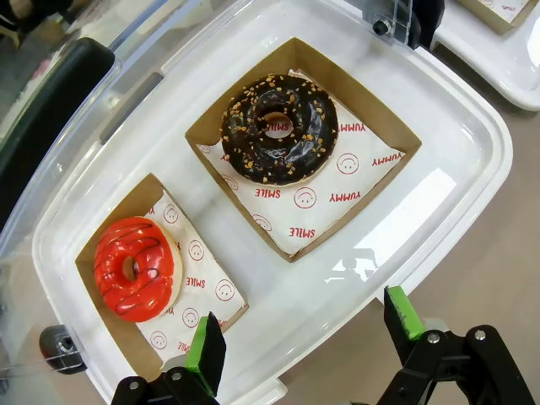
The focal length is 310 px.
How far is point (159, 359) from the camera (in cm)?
25.5
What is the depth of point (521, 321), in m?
0.192
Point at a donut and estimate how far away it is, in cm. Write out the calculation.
Pixel: (265, 159)
Edges: (220, 129), (337, 129)
Size in the image = 337 - 220 = 117 px
Physical size: about 9.1 cm
Depth = focal length * physical size / size in the image = 310 * 9.1 / 117 = 24.1 cm
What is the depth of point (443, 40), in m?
0.215
